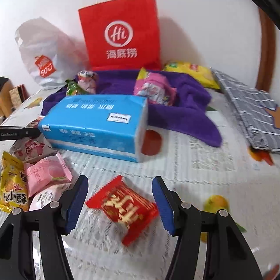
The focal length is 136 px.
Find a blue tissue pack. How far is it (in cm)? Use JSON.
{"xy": [95, 128], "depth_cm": 15.3}
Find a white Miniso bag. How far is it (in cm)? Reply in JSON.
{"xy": [40, 58], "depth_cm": 34.5}
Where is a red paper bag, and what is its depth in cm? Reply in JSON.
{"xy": [122, 34], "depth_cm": 28.6}
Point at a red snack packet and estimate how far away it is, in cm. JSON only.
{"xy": [124, 205], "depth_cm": 12.2}
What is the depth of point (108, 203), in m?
0.128
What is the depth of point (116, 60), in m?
0.354
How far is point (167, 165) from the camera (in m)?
0.171
